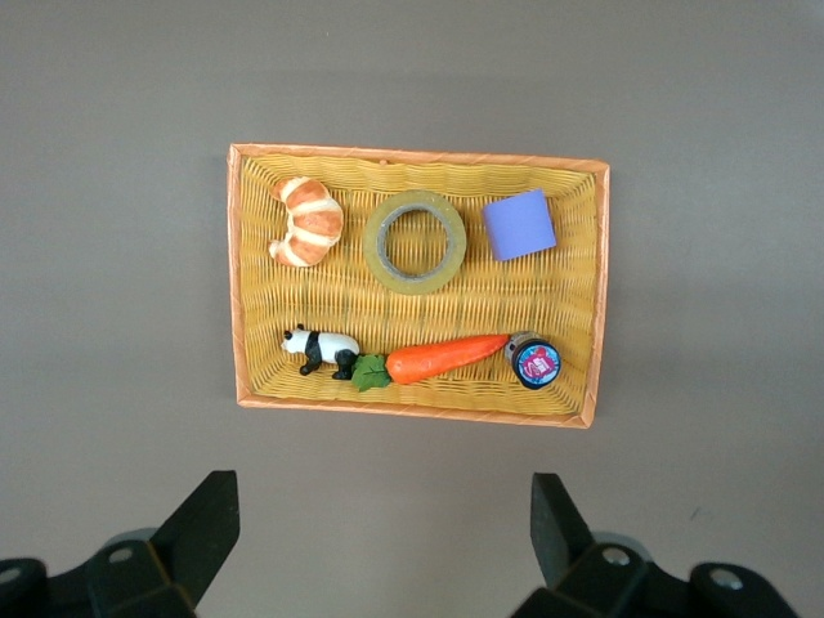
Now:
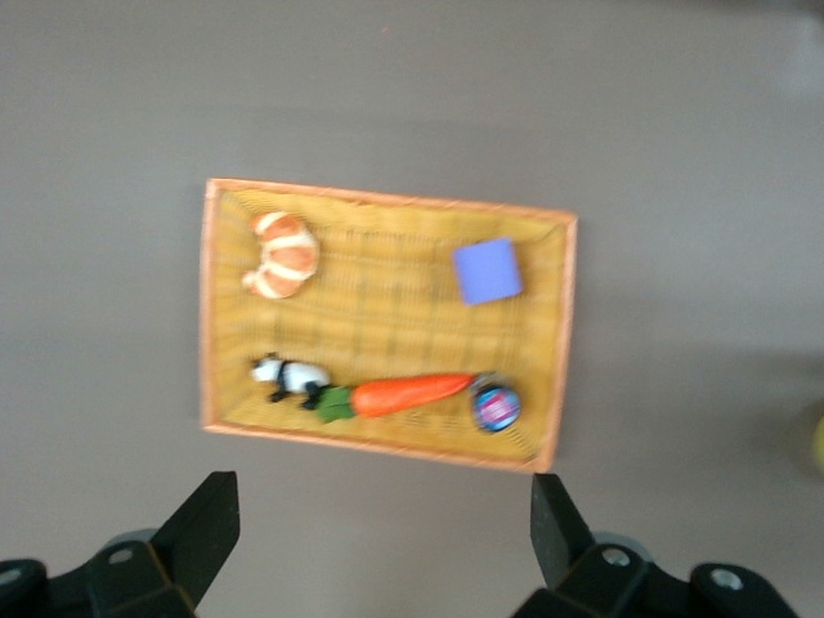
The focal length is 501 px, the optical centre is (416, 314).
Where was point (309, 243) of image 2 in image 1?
[335, 208]
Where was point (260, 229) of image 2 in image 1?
[284, 196]
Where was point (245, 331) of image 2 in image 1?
[272, 303]
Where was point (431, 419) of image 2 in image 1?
[469, 381]
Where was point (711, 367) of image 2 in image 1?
[749, 315]
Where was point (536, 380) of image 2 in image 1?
[573, 337]
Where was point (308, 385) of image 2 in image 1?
[339, 355]
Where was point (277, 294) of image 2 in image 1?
[305, 262]
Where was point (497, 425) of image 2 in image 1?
[539, 381]
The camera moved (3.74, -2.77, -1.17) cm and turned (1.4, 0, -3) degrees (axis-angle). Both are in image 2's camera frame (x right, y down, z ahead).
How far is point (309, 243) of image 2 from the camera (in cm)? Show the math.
Match in image 1: (335, 208)
Lens distortion: small
Without the rotation = (335, 208) rotated by (-1.4, 0, 3) degrees = (341, 217)
Disparity in x = 341 - 309 = 32 px
Pixels from centre = 341 - 416 = -75 px
Depth = (focal length × move right - pixels from centre × move ahead) / disparity = (501 × 3.74 - (-75) × (-1.17)) / 32 = (1873.74 - 87.75) / 32 = 1785.99 / 32 = 55.8 cm
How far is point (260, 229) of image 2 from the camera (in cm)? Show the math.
Match in image 1: (284, 196)
Lens distortion: small
Without the rotation = (284, 196) rotated by (-1.4, 0, 3) degrees = (291, 202)
Disparity in x = 291 - 260 = 31 px
Pixels from centre = 291 - 416 = -125 px
Depth = (focal length × move right - pixels from centre × move ahead) / disparity = (501 × 3.74 - (-125) × (-1.17)) / 31 = (1873.74 - 146.25) / 31 = 1727.49 / 31 = 55.7 cm
